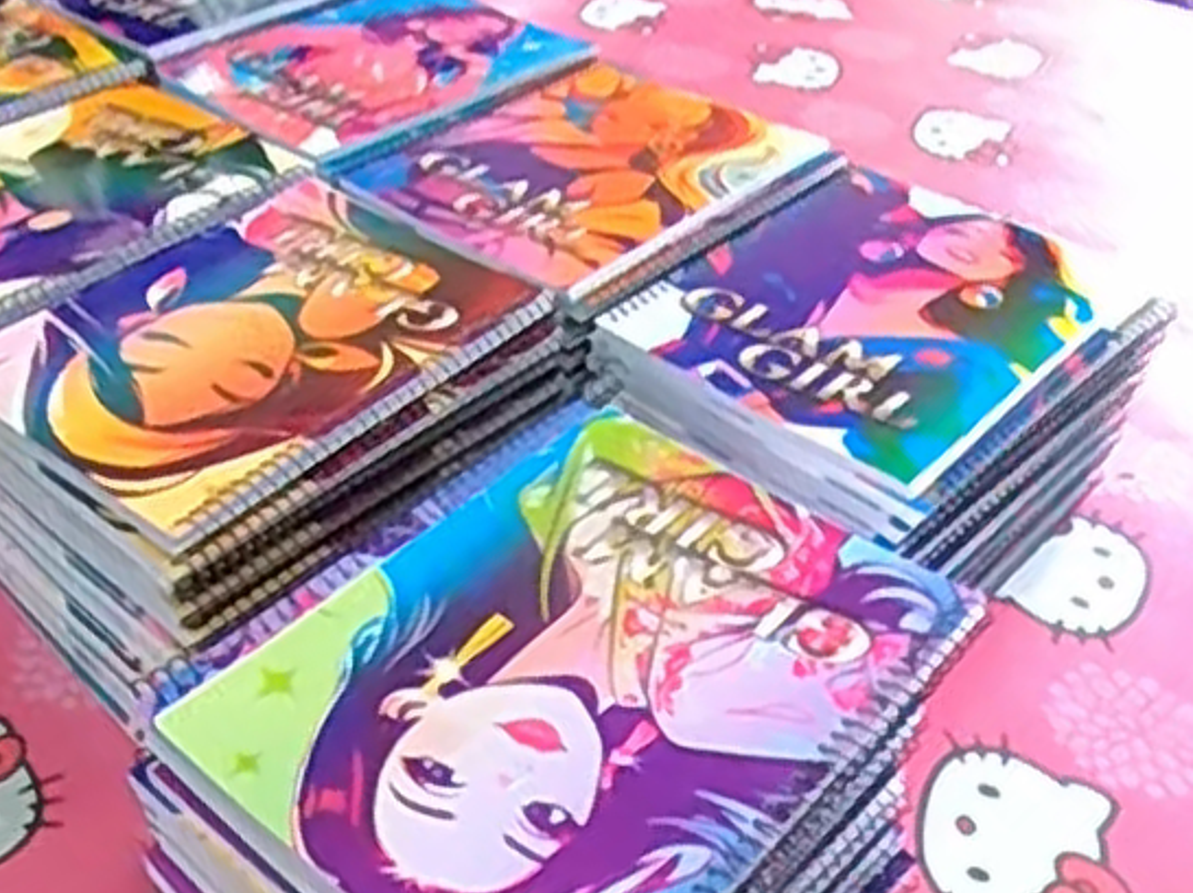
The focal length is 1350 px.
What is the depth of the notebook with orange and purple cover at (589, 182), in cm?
66.0
